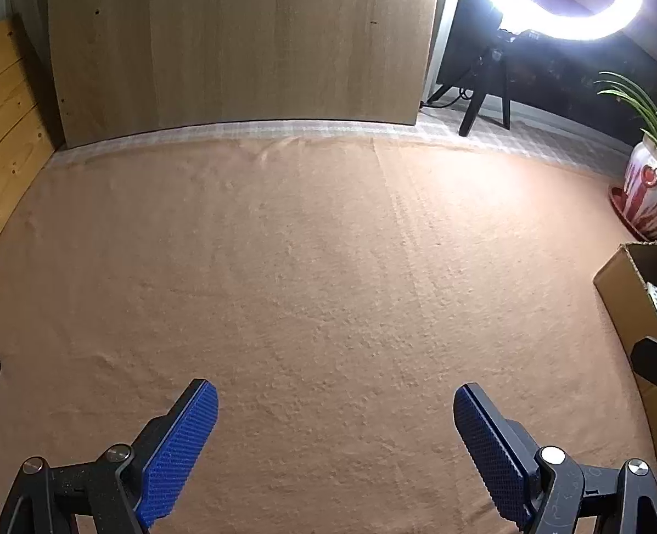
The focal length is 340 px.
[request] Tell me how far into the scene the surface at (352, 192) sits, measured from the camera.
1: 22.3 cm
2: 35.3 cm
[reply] 2
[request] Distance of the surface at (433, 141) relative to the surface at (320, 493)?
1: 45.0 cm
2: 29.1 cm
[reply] 1
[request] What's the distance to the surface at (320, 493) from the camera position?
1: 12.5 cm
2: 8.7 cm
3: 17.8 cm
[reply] 3
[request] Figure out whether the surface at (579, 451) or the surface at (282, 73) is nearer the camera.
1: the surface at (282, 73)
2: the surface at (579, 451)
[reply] 2
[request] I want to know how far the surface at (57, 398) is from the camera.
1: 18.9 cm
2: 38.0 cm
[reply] 1
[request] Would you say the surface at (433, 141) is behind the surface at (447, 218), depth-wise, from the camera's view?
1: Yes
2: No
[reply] 1
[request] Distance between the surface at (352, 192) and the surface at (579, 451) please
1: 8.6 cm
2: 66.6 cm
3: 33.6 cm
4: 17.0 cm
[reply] 3
